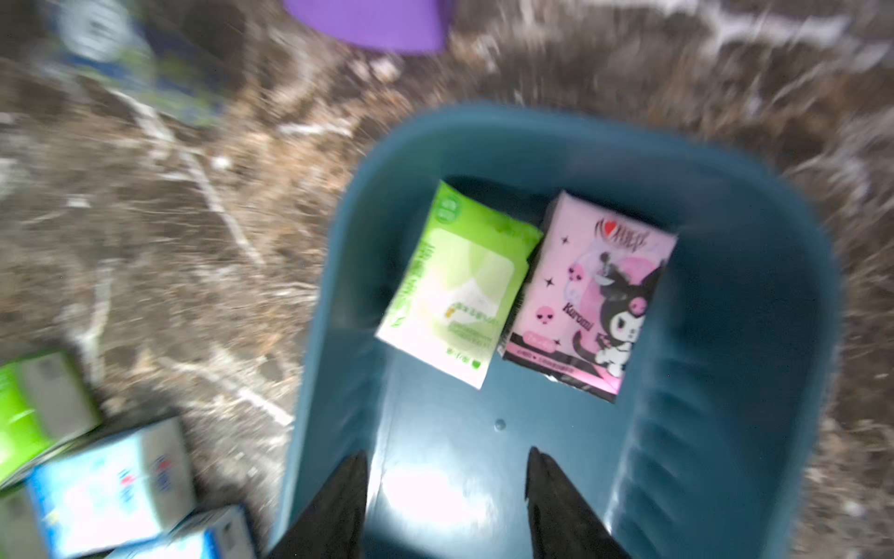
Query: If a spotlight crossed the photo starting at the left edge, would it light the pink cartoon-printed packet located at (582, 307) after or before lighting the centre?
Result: After.
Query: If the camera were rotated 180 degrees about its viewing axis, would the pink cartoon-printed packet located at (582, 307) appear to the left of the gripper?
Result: Yes.
